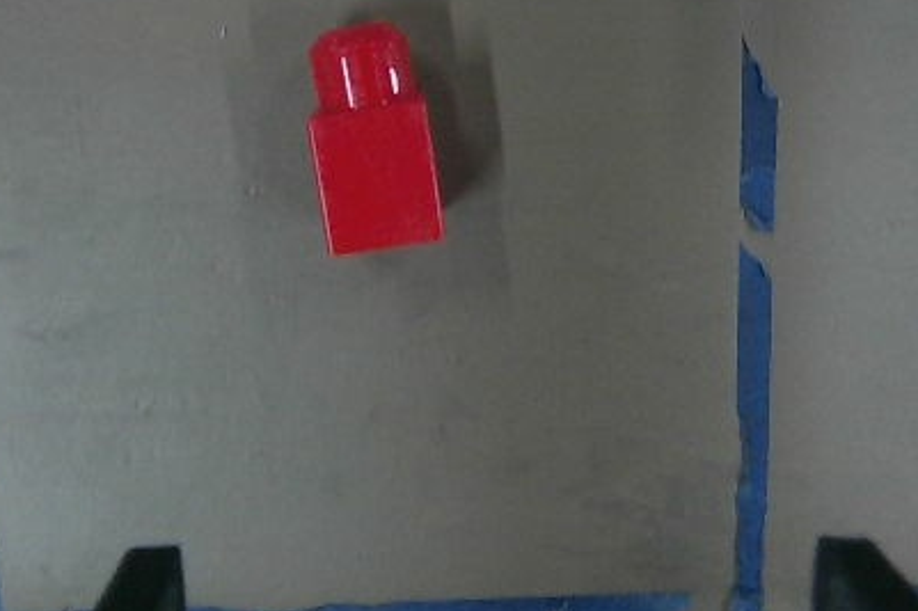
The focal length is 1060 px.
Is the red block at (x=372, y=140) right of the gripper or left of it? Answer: left
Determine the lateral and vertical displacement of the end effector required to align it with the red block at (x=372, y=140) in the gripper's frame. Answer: left: 0.9 in, up: 2.2 in
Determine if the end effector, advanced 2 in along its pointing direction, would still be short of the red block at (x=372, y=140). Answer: yes
